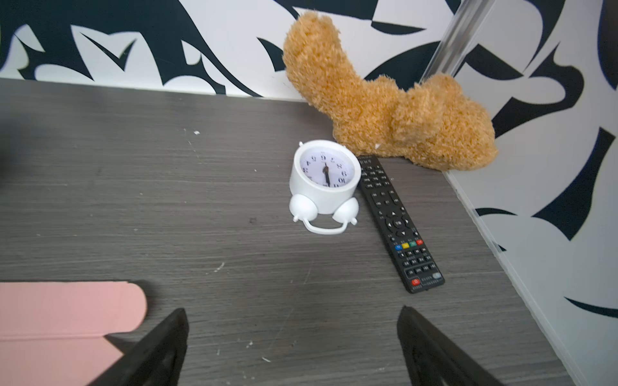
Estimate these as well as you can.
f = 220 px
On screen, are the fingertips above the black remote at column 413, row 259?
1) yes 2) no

2) no

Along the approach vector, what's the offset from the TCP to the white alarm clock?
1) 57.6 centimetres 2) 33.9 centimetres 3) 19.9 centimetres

3) 19.9 centimetres

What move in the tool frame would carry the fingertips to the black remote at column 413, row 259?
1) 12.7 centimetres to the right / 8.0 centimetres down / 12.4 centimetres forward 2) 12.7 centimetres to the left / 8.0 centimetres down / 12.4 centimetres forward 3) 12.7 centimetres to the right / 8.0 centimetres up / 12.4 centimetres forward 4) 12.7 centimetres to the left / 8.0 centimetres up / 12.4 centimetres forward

1) 12.7 centimetres to the right / 8.0 centimetres down / 12.4 centimetres forward

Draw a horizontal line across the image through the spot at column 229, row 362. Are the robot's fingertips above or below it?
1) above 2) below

1) above

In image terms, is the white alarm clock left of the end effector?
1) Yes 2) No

2) No

